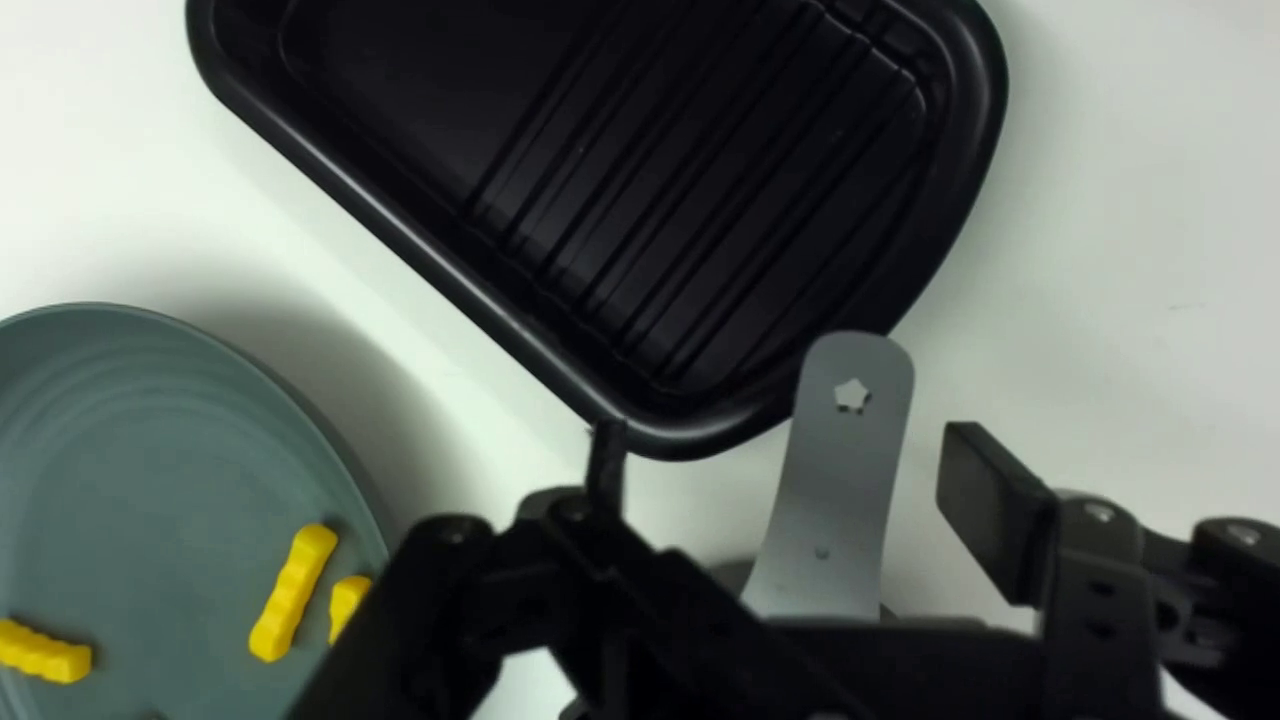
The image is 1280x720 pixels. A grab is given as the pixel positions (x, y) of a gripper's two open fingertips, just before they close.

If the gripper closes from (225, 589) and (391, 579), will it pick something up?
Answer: No

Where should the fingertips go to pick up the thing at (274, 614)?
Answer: [[278, 668], [333, 496]]

